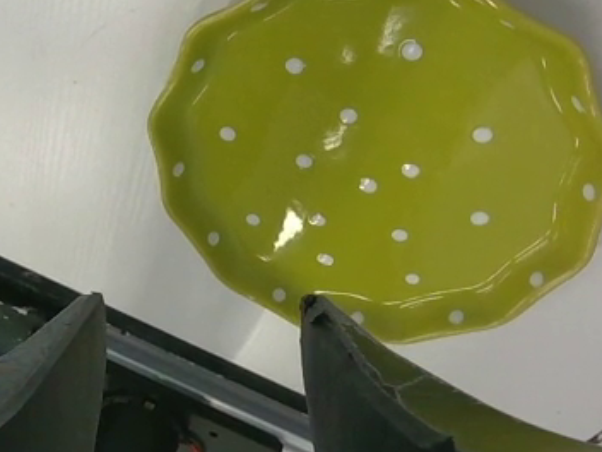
* **the green dotted plate seen at (390, 149) depth value:** 297 mm
* **nearer to lens (point (240, 387) / point (563, 285)):** point (563, 285)
* **point (330, 218) depth value:** 327 mm
* **camera-to-point (375, 84) distance:** 279 mm
* **3D distance between point (240, 387) and point (52, 295):** 150 mm
* **front-most of point (301, 72), point (52, 295):** point (301, 72)
* **point (77, 137) depth from viewpoint:** 341 mm
